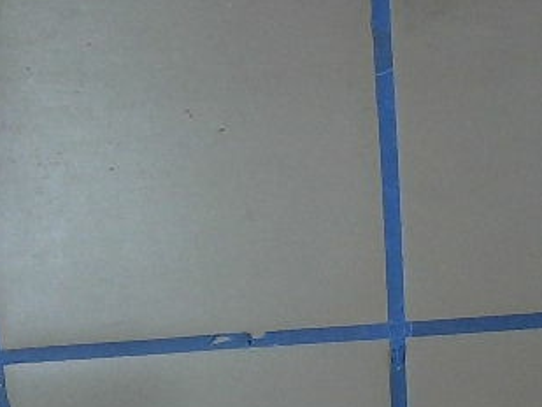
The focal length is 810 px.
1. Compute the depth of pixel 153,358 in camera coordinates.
Maybe 50.6 cm.
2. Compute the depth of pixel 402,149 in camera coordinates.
Maybe 46.2 cm.
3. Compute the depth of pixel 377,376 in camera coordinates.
Maybe 50.2 cm.
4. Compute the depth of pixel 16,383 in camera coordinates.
Maybe 51.6 cm.
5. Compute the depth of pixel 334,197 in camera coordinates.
Maybe 47.2 cm.
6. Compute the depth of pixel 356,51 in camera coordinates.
Maybe 44.7 cm.
